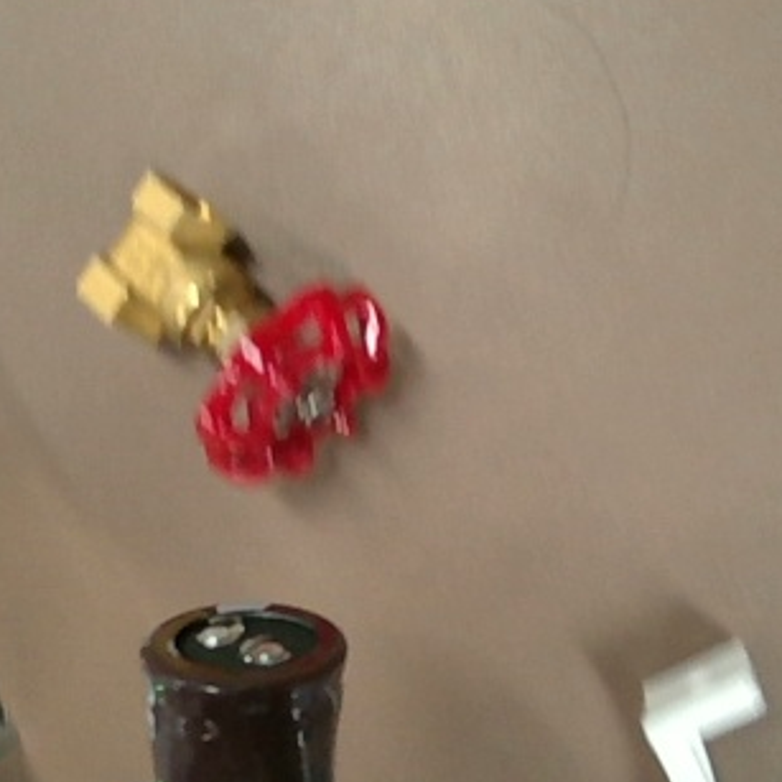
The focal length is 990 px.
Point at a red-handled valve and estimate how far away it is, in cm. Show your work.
Position in the image: (294, 375)
Endpoints: (215, 467), (379, 303)
Apparent span = √((379 − 215)² + (467 − 303)²) = 232 px
Physical span ≈ 5.0 cm
Distance from the camera = focal length × physical span ÷ apparent span = 990 × 5.0 ÷ 232 = 21.3 cm
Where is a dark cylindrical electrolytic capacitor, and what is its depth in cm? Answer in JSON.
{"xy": [243, 676], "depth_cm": 13.9}
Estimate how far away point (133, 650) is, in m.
0.273
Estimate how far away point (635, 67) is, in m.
0.217
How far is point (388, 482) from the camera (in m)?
0.246
